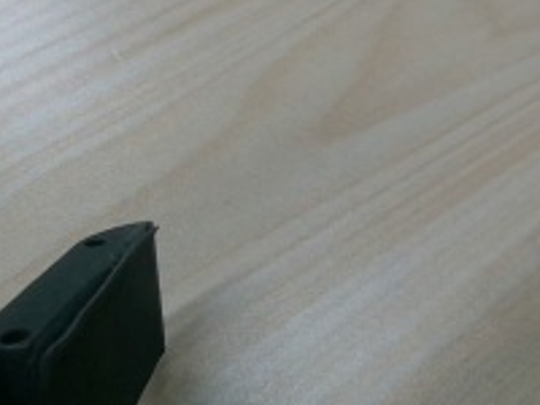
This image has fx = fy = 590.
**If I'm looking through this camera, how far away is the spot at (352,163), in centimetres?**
Roughly 13.1 cm from the viewpoint.

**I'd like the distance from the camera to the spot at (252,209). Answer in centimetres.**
12.6 cm.

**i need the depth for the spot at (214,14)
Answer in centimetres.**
Maybe 16.0 cm.

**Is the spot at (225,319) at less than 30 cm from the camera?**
yes

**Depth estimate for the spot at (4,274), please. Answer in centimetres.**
Somewhere near 12.3 cm.

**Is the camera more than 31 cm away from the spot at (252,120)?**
no

